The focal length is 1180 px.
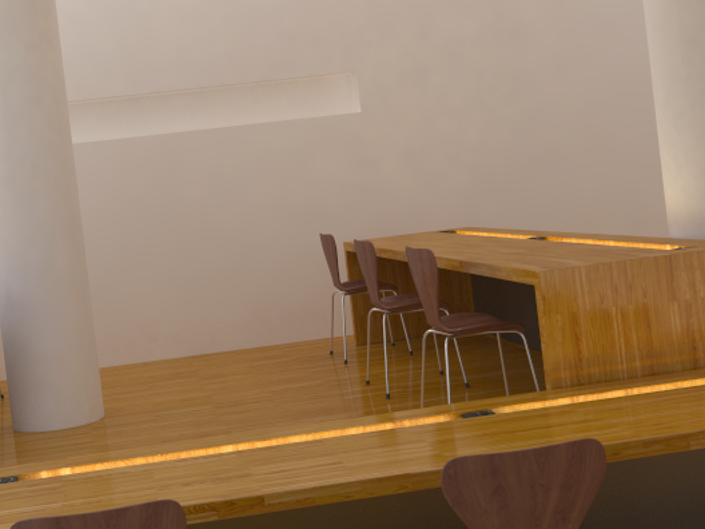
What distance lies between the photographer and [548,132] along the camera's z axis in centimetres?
769

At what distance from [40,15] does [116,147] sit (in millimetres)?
1947

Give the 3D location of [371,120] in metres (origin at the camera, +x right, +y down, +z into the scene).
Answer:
(0.12, -0.90, 7.46)

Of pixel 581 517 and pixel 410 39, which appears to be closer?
pixel 581 517

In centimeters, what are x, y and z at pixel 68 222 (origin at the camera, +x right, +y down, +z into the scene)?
(-130, -19, 533)

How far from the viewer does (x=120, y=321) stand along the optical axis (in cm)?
720

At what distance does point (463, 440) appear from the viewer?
329 cm

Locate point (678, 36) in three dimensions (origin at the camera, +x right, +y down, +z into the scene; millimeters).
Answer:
(1203, -845, 4476)

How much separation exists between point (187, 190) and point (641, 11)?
124 inches

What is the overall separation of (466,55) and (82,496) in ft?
16.7

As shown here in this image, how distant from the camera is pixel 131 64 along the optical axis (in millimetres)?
7133

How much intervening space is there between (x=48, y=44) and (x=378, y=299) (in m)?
1.89

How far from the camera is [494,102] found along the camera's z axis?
7.61 meters

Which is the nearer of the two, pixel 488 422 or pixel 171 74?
pixel 488 422

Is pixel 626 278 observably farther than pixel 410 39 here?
No

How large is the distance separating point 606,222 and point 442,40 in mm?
1582

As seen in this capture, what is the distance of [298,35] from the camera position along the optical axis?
733 centimetres

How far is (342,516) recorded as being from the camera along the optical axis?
3714 millimetres

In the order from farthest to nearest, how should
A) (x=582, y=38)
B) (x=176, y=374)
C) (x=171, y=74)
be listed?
(x=582, y=38) > (x=171, y=74) > (x=176, y=374)

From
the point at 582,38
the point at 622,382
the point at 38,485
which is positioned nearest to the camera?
the point at 38,485

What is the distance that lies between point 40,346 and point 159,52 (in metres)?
2.55

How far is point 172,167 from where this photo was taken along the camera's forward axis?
7.22 metres

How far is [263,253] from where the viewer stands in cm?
736
